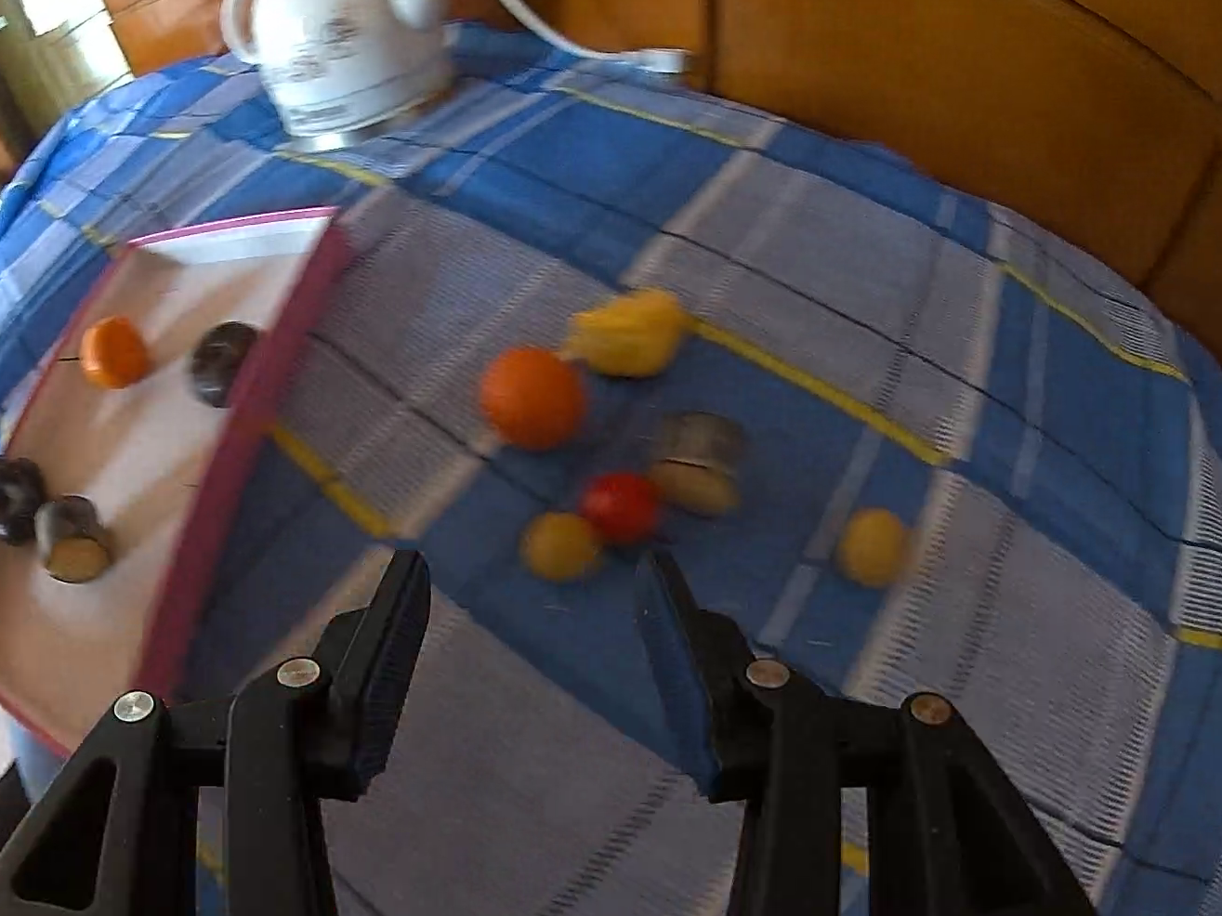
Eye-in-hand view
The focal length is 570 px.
(1) Stitching this image onto the right end of a panorama, would the dark round fruit at (216,363) sit nearer the stitch line than the far edge?
1. yes
2. no
Solution: 1.
(2) After an up-down flip of the picture, where would the dark round fruit at (216,363) sit relative to the tomato at (618,502): right or left?
1. left
2. right
Solution: 1.
